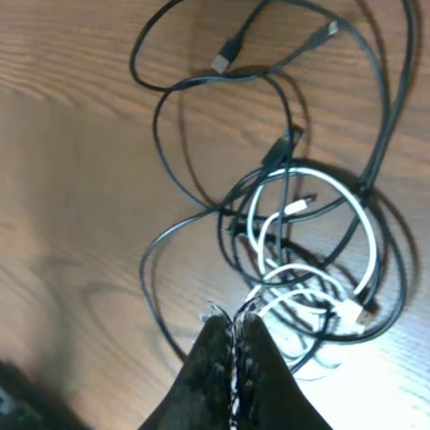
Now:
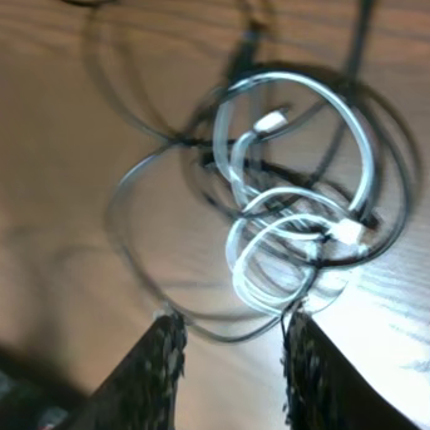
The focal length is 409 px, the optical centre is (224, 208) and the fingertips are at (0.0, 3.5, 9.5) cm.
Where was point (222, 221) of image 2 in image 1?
[241, 284]
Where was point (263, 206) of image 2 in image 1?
[280, 278]
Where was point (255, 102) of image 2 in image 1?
[286, 189]
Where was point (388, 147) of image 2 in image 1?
[391, 245]
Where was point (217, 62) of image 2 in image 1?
[259, 150]
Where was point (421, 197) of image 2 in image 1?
[416, 292]
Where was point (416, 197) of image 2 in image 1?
[412, 291]
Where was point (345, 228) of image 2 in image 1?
[348, 308]
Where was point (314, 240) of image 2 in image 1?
[320, 314]
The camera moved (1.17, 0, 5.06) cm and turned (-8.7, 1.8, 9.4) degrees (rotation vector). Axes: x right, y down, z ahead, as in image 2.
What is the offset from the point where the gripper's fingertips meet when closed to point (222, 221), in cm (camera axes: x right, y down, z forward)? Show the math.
In image 1: (241, 284)
Lens distortion: small
Without the rotation = (241, 284) rotated by (8.7, -1.8, -9.4) degrees = (235, 219)
Shift in x = 235 - 222 = 13 px
Pixels from centre = 235 - 224 = 11 px
Depth = (focal length * move right - pixels from centre * move ahead) / shift = (409 * 1.17 - 11 * 5.06) / 13 = (478.53 - 55.66) / 13 = 422.87 / 13 = 32.5 cm
Right of the camera = (x - centre x) * depth / focal length = (222 - 224) * 32.5 / 409 = -0.2 cm
Down from the camera = (y - centre y) * depth / focal length = (221 - 208) * 32.5 / 409 = 1.0 cm
From the fingertips = (right, down, depth) - fingertips = (-0.2, 1.0, 32.5) - (0.0, 3.5, 9.5) = (-0.2, -2.5, 23.0) cm
If I closed now, would that point be between the fingertips? no
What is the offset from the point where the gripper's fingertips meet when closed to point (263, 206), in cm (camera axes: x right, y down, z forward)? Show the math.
In image 1: (280, 278)
Lens distortion: small
Without the rotation = (280, 278) rotated by (8.7, -1.8, -9.4) degrees = (272, 207)
Shift in x = 272 - 263 = 9 px, too small to triangulate
Depth: about 31.0 cm
Right of the camera = (x - centre x) * depth / focal length = (263 - 224) * 31.0 / 409 = 3.0 cm
Down from the camera = (y - centre y) * depth / focal length = (206 - 208) * 31.0 / 409 = -0.2 cm
From the fingertips = (right, down, depth) - fingertips = (3.0, -0.2, 31.0) - (0.0, 3.5, 9.5) = (3.0, -3.7, 21.5) cm
If I closed now, would that point be between the fingertips? no
